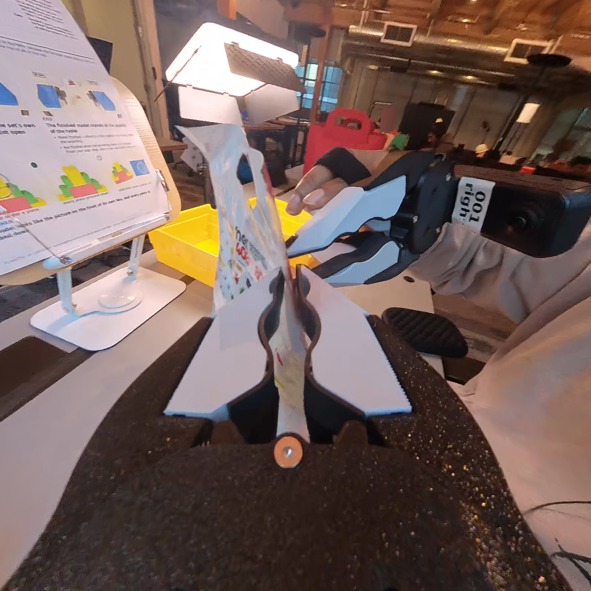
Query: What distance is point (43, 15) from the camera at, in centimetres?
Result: About 33.4 centimetres from the camera.
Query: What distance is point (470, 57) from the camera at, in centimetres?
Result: About 498.9 centimetres from the camera.
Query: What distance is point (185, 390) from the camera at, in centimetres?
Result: About 6.9 centimetres from the camera.
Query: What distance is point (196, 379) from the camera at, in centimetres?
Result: About 7.2 centimetres from the camera.
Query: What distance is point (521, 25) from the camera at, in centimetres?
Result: About 457.5 centimetres from the camera.
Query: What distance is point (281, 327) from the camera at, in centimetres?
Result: About 14.3 centimetres from the camera.
